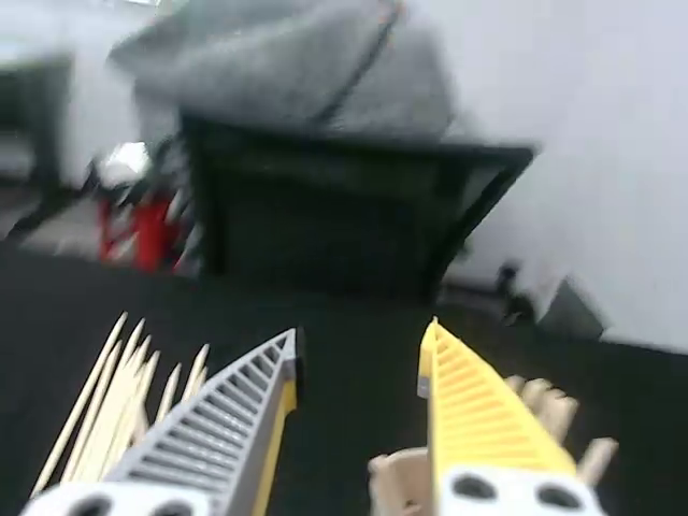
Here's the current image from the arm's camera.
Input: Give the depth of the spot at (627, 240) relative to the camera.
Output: 119.4 cm
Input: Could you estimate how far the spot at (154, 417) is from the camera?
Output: 38.3 cm
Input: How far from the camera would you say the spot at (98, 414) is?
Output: 37.9 cm
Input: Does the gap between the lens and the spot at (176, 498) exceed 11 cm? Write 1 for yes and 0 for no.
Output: 0
